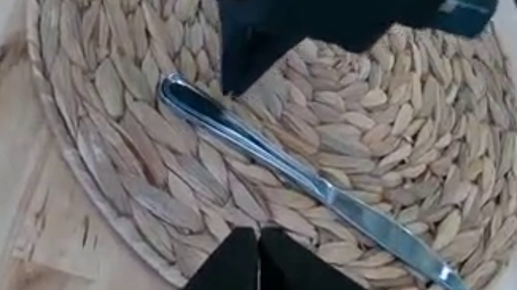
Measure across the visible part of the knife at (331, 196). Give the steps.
Physical span: about 22.0 cm
Opposite edges: (161, 83), (470, 289)
Span in the image = sqrt((470 - 161)^2 + (289 - 83)^2) = 371 px
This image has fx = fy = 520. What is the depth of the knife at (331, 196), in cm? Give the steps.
Distance from the camera = focal length * physical span / span in the image = 520 * 22.0 / 371 = 30.8 cm
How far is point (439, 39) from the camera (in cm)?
37.4
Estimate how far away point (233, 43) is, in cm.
24.9
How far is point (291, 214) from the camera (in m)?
0.278
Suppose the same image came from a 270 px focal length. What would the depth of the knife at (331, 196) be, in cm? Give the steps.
Distance from the camera = focal length * physical span / span in the image = 270 * 22.0 / 371 = 16.0 cm
